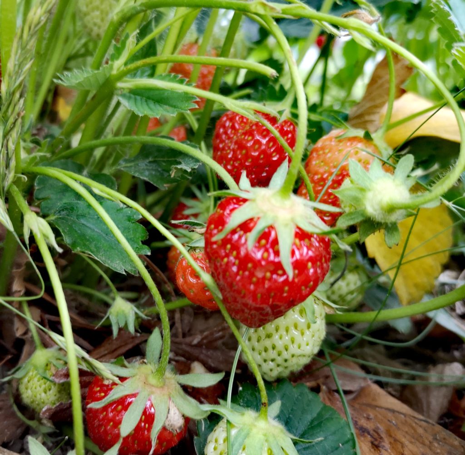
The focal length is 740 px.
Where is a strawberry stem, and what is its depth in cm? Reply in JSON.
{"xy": [175, 243], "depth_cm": 17.6}
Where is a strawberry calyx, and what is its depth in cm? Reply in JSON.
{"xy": [277, 214], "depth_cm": 16.7}
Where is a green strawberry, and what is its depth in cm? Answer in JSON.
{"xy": [287, 341], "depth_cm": 21.2}
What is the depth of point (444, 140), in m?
0.255
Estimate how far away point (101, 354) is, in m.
0.232
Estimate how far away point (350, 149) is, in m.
0.219
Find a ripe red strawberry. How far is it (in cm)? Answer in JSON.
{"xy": [264, 260], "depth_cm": 16.6}
